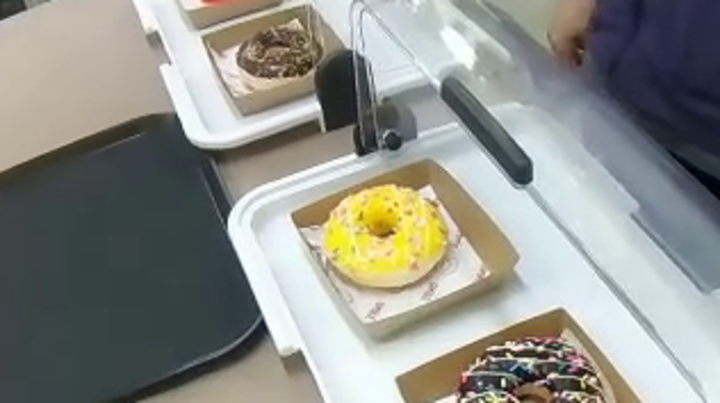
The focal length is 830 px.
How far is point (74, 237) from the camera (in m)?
0.75
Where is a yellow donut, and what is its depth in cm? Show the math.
Location: (383, 231)
Edges: (324, 236), (447, 236)
Size in pixels = 447 - 324 = 123 px
True size ≈ 9.4 cm
Depth = focal length × true size / size in pixels = 830 × 9.4 / 123 = 63.4 cm
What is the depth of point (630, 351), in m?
0.54
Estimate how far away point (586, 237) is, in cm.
61.2
